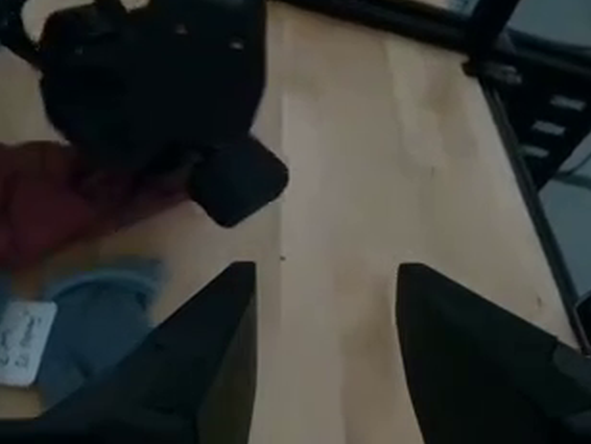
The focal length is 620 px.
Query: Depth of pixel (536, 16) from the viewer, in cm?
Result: Its depth is about 293.4 centimetres.
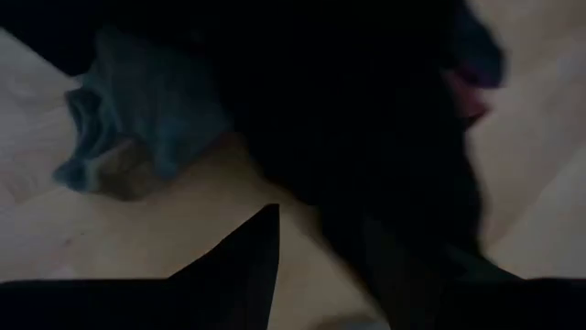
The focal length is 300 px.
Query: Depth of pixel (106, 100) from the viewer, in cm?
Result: Its depth is about 15.9 centimetres.
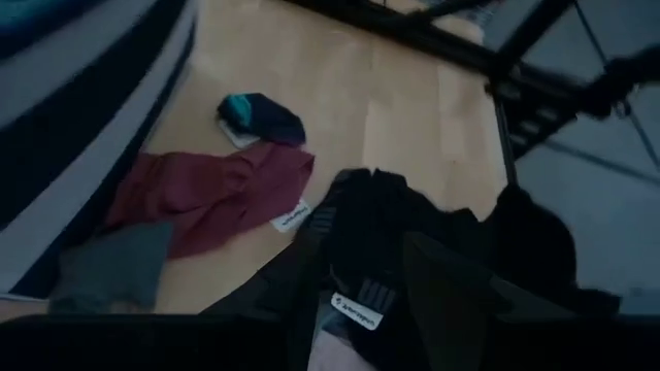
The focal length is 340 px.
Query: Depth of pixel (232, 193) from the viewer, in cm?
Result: Its depth is about 35.6 centimetres.
